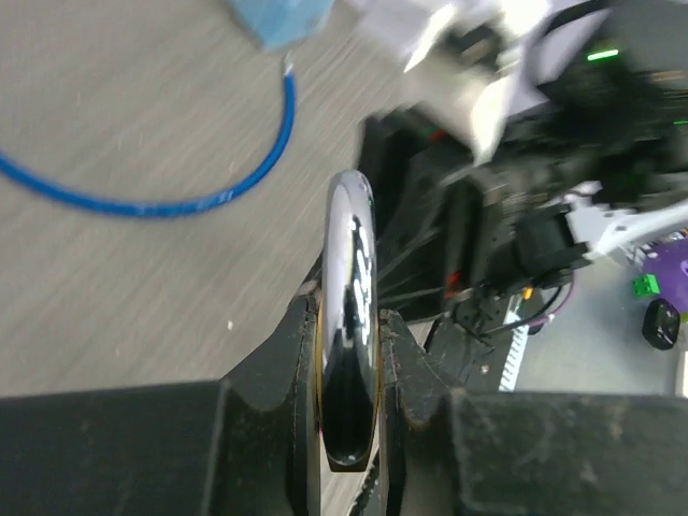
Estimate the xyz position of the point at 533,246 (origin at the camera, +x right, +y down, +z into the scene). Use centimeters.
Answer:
(21.4, -1.3, 51.3)

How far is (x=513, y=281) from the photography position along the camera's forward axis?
0.575 metres

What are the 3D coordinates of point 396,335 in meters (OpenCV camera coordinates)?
(0.014, 0.020, 0.119)

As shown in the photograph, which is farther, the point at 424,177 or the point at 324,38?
the point at 324,38

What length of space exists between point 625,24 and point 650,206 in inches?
5.51

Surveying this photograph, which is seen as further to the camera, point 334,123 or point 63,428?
point 334,123

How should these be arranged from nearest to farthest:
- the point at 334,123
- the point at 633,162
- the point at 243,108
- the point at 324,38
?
the point at 633,162 → the point at 243,108 → the point at 334,123 → the point at 324,38

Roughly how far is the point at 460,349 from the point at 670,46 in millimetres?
418

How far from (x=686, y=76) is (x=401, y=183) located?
13.0cm

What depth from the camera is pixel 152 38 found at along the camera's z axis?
51.9 centimetres

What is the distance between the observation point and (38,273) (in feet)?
1.268

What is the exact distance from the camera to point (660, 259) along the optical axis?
0.789 m

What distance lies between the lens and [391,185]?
0.242 meters

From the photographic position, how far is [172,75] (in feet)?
1.685

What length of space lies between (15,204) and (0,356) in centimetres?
12.7

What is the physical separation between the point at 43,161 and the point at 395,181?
0.345 m

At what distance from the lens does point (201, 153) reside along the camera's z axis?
495 millimetres

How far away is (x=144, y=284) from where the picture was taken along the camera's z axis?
42.1cm

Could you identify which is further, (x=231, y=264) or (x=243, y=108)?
(x=243, y=108)

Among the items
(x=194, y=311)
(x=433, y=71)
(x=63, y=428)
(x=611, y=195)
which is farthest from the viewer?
(x=194, y=311)

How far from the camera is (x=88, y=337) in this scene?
0.386 m

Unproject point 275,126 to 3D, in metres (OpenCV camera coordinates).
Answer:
(-0.080, -0.155, 0.553)

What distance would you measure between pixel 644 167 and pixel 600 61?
0.320 ft
